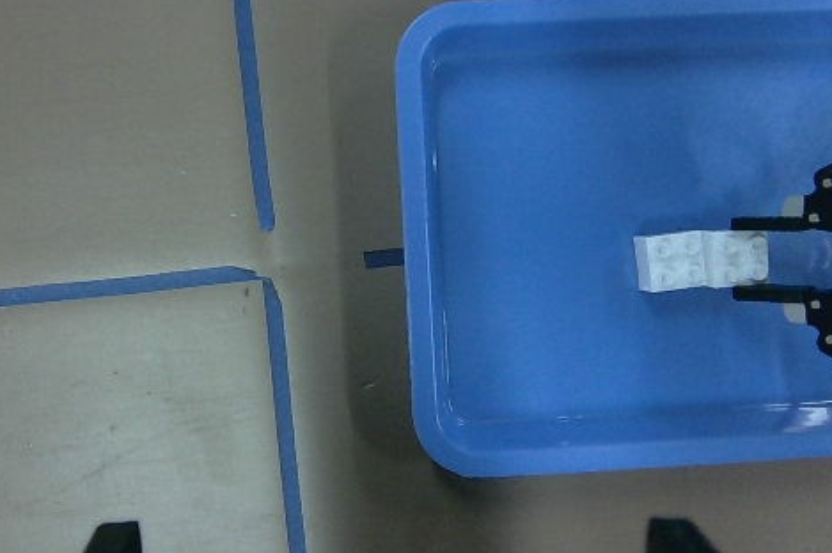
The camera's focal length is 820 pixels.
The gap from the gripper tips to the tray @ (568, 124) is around 37.1cm.
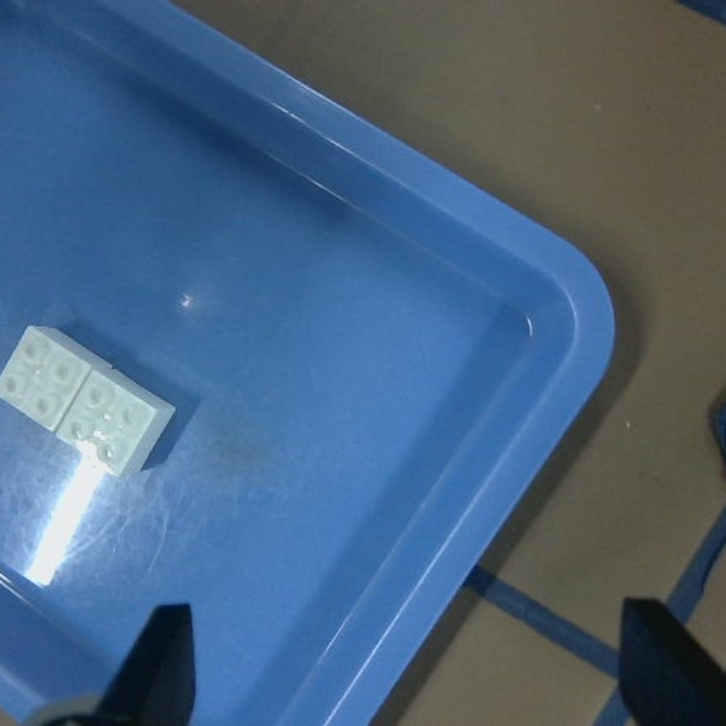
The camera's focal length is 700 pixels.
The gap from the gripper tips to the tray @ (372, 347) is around 13.8cm.
